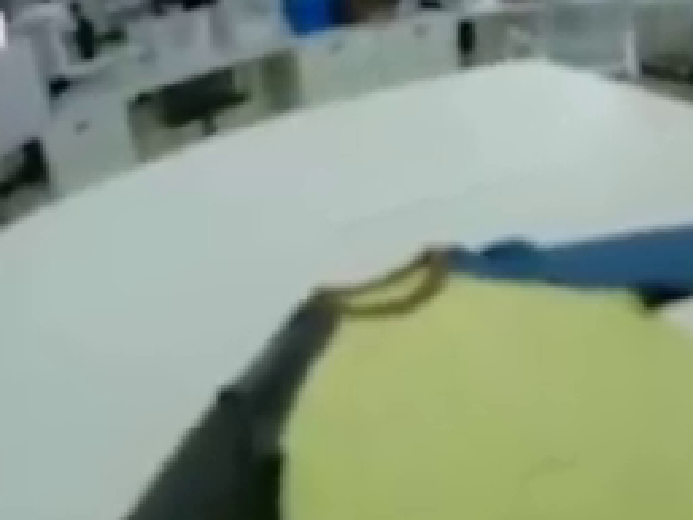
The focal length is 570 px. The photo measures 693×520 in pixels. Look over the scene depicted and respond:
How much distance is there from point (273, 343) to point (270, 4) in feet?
7.660

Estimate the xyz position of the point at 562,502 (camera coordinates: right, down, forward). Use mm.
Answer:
(127, 150, 312)

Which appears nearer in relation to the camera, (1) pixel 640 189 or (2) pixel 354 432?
(2) pixel 354 432

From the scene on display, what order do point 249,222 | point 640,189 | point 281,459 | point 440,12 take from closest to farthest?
point 281,459 → point 640,189 → point 249,222 → point 440,12

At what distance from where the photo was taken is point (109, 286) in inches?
27.98

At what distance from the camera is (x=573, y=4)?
2.400 metres

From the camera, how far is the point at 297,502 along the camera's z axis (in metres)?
0.361

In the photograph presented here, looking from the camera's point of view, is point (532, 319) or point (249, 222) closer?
point (532, 319)

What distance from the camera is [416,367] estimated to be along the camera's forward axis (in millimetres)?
452

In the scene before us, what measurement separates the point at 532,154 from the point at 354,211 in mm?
285

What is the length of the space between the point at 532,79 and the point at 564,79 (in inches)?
2.86

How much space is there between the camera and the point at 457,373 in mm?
437

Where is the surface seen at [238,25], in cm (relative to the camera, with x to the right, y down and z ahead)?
(-55.9, -105.2, 246.0)

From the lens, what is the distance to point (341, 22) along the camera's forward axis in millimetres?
2579

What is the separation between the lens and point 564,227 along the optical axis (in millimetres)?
604

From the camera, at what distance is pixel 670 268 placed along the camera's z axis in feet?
1.620

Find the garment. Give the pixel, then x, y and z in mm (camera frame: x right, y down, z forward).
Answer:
(537, 505), at (112, 151, 314)

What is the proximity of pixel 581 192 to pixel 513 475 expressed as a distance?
1.460ft
